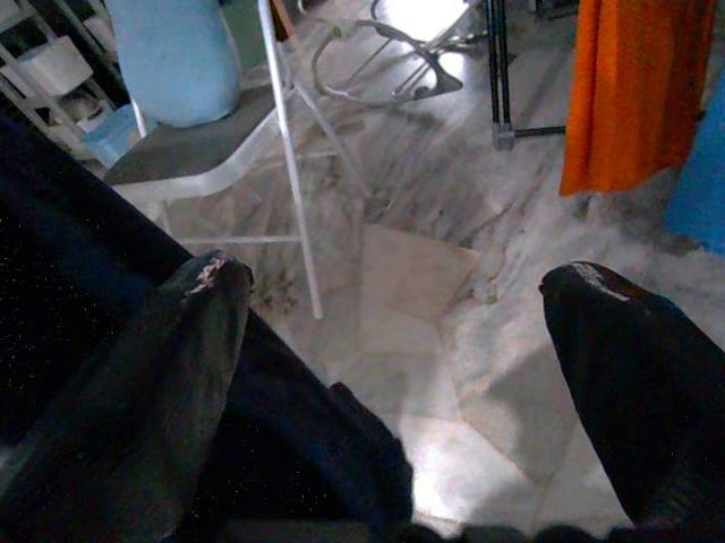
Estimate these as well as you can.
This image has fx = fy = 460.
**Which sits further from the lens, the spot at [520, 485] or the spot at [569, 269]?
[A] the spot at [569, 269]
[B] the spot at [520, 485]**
B

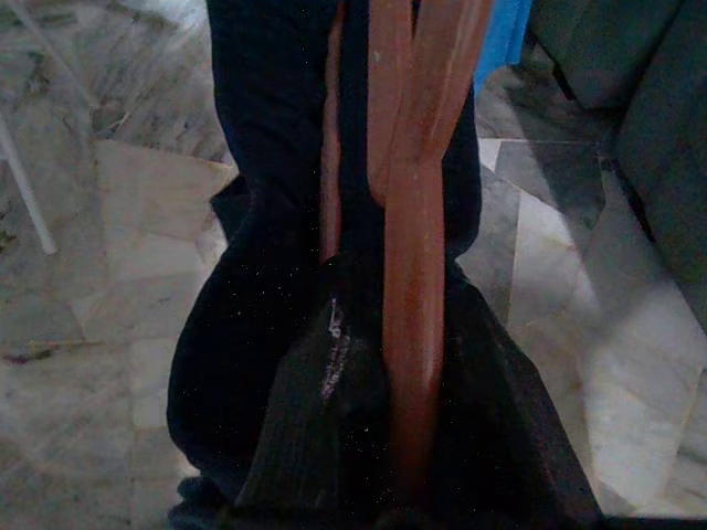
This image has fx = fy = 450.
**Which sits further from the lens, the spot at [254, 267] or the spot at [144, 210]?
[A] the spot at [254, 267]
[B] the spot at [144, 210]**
B

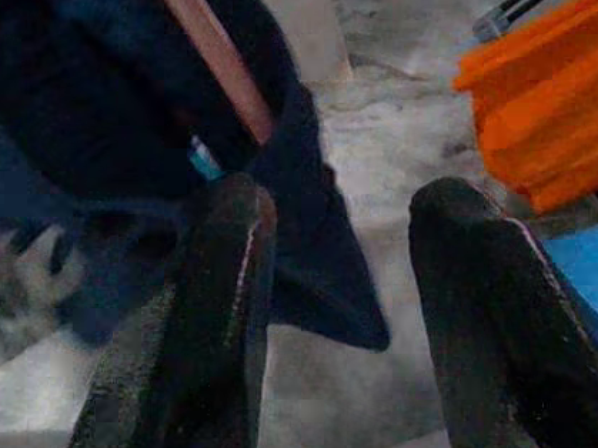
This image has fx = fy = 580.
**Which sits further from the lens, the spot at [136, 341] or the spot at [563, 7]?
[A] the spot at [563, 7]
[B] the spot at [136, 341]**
A

